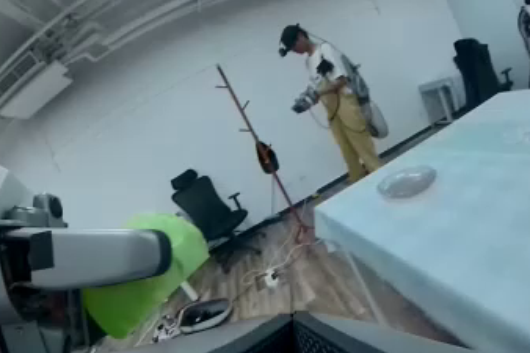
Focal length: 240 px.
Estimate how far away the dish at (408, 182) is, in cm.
68.8
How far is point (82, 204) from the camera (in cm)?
266.7
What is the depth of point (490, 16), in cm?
280.3
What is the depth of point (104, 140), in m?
2.631
